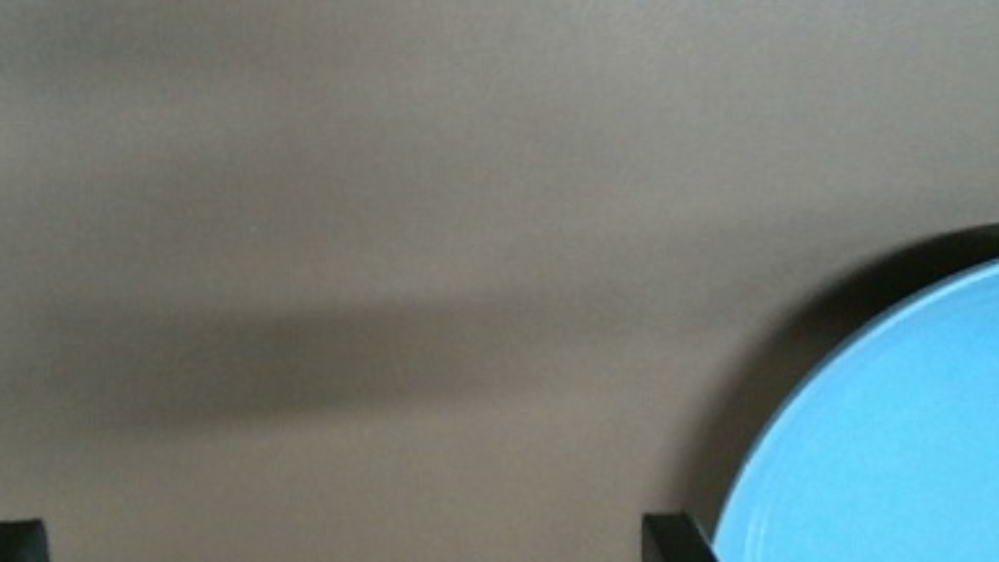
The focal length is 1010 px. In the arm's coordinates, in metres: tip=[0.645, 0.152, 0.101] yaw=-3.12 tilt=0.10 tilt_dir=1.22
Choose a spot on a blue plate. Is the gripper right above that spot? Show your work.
Blue plate: pixel (987, 498)
Spot straight below the gripper: (383, 309)
Gap right in the picture ≈ 0.166 m
Gap up in the picture ≈ -0.055 m
Picture right, in the arm's axes = (cos(yaw), sin(yaw)) = (cos(-3.12), sin(-3.12)) = (-1.000, -0.022)
Picture up, in the arm's axes = (-sin(yaw), cos(yaw)) = (0.022, -1.000)
Move = gap right * picture right + gap up * picture up = 0.166 * (-1.000, -0.022) + (-0.055) * (0.022, -1.000) = (-0.167, 0.051) m
Target = tip + move = (0.645, 0.152) + (-0.167, 0.051) = (0.478, 0.203) m
Distance to move = sqrt((-0.167)^2 + 0.051^2) = 0.175 m
Lined up (within 0.02 m)? 0.175 >= 0.02, so no
